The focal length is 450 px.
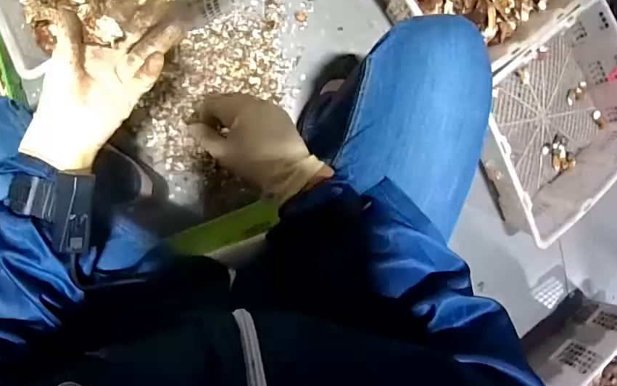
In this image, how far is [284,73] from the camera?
0.851 metres

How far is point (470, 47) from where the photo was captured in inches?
15.45

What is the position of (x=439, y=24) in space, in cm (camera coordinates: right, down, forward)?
(13.5, -15.3, 39.9)

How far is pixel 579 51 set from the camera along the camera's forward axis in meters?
0.932

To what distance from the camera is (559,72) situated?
93.5 centimetres

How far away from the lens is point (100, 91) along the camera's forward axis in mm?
351

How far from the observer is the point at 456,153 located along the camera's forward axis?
1.339 ft

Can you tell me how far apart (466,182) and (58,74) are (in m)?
0.390

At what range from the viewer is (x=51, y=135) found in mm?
338

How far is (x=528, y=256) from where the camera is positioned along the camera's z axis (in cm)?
94.1

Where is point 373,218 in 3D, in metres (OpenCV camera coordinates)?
(0.059, 0.023, 0.397)

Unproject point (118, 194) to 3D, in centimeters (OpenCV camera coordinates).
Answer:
(-30.3, 0.6, 67.4)

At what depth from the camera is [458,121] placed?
398 mm
